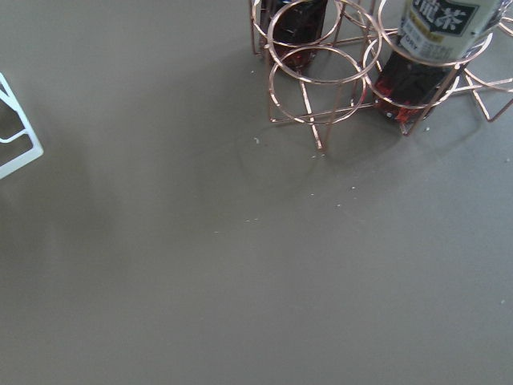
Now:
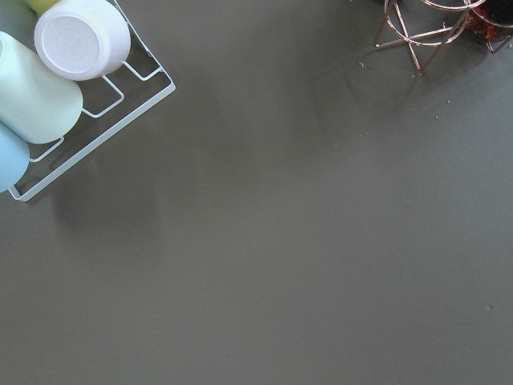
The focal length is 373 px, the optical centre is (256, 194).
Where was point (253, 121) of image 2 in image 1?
[123, 197]
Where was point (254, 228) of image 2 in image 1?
[101, 333]
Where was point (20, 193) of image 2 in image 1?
out of view
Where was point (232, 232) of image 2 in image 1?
[72, 336]
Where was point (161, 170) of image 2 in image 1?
[3, 250]
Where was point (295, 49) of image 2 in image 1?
[184, 118]
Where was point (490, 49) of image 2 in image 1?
[404, 131]
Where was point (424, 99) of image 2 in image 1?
[325, 184]
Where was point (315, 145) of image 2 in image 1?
[192, 230]
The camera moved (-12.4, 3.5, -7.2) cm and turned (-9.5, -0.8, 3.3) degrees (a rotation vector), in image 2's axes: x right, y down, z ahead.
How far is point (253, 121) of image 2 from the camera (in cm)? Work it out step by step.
Match in image 1: (123, 197)
Lens distortion: small
Without the rotation = (123, 197) rotated by (9.5, 0.8, -3.3) degrees = (126, 142)
Parallax in x = 126 - 253 = -127 px
Pixels from centre = 126 - 256 = -130 px
Depth = (focal length × move right - pixels from centre × move ahead) / parallax = (373 × (-12.4) - (-130) × (-7.2)) / (-127) = (-4625.2 - 936) / (-127) = -5561.2 / (-127) = 43.8 cm
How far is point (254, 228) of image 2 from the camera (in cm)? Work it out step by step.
Match in image 1: (101, 333)
Lens distortion: small
Without the rotation = (101, 333) rotated by (9.5, 0.8, -3.3) degrees = (120, 273)
Parallax in x = 120 - 254 = -134 px
Pixels from centre = 120 - 256 = -136 px
Depth = (focal length × move right - pixels from centre × move ahead) / parallax = (373 × (-12.4) - (-136) × (-7.2)) / (-134) = (-4625.2 - 979.2) / (-134) = -5604.4 / (-134) = 41.8 cm
